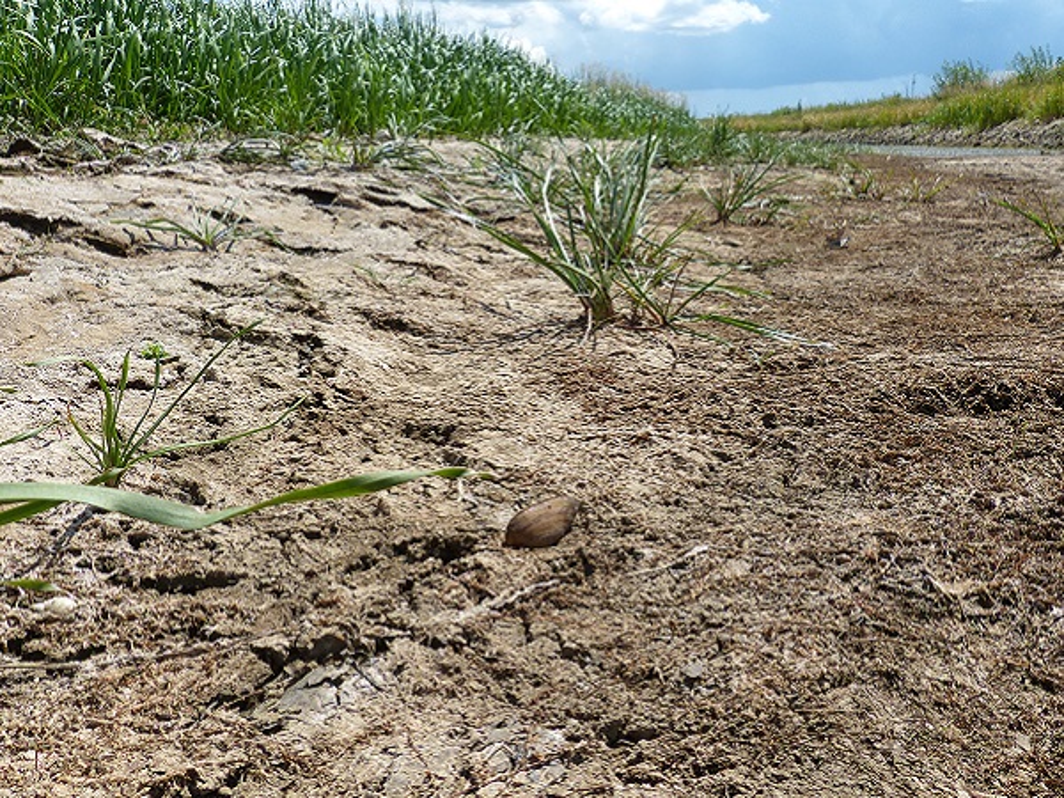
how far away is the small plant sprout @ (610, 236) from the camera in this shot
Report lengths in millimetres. roughly 1378mm
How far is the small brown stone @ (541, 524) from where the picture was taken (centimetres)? roughly 93.3cm
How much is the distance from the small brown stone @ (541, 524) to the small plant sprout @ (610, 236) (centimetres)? roughly 50.8cm
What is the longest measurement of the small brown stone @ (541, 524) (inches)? roughly 2.1in
